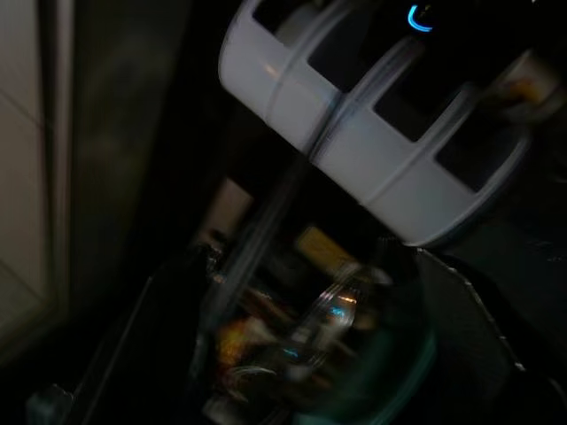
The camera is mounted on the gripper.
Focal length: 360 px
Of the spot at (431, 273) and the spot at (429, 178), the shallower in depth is the spot at (431, 273).
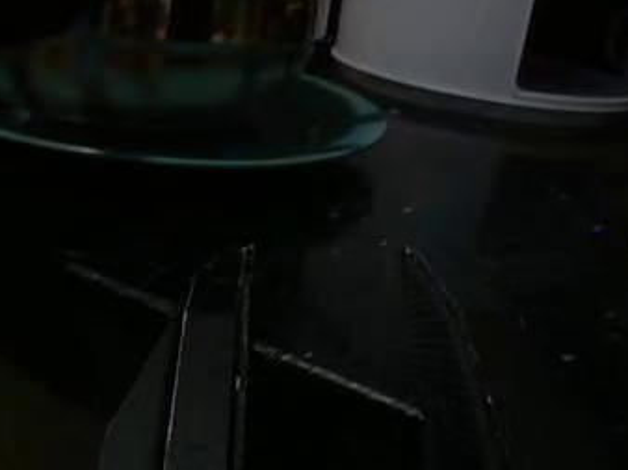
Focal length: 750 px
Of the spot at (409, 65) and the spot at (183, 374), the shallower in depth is the spot at (183, 374).
